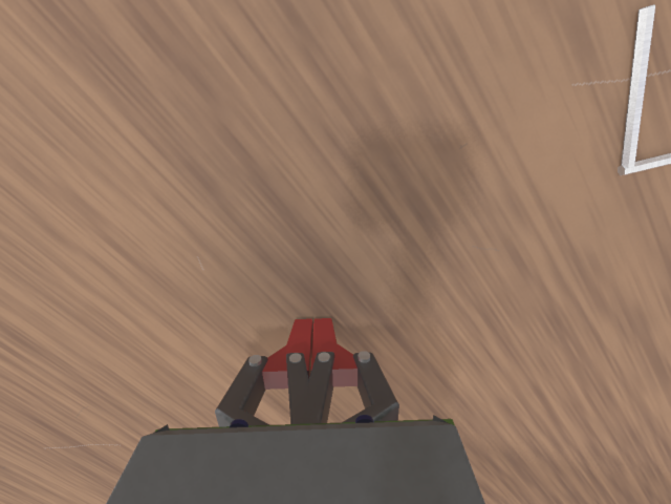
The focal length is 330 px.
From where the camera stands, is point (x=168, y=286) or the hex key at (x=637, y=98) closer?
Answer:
The hex key at (x=637, y=98).
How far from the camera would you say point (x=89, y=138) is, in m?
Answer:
0.116 m.
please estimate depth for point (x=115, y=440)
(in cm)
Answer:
19.0 cm.
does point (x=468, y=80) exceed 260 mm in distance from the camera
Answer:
Nope.
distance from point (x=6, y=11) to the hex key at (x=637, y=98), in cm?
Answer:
20.0 cm.
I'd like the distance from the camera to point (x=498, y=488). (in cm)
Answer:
20.8 cm.
